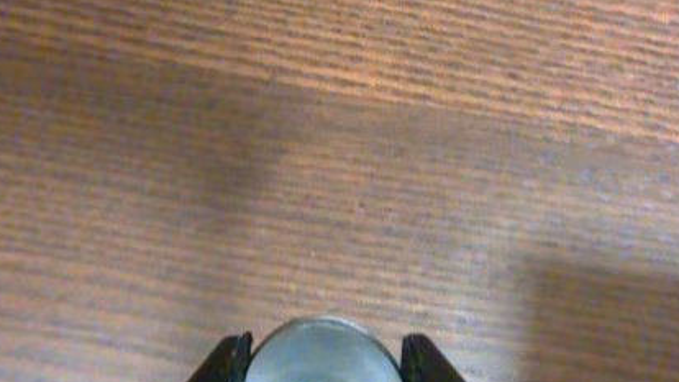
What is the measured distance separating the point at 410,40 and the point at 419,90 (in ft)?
0.040

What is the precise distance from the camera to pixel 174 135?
0.428 ft

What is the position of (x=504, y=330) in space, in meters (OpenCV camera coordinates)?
(0.042, 0.036, 0.139)

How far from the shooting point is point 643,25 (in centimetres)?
12.6

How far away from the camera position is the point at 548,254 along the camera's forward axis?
0.135 metres

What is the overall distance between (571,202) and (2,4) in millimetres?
148

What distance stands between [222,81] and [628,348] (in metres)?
0.124

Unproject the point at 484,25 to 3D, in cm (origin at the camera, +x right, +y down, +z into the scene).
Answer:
(3.5, -4.0, 12.6)

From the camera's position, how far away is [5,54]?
0.419 ft

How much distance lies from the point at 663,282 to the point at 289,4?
0.117m

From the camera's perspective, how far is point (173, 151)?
0.131 metres

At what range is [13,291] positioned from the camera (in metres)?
0.137

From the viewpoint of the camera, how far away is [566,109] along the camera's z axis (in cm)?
12.9

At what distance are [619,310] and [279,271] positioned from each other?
8.8 cm

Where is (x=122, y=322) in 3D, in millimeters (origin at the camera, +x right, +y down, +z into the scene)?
(-57, 34, 139)

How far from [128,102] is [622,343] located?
0.140m

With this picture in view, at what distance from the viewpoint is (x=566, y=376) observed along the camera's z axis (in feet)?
0.462

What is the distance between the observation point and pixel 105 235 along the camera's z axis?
0.135m
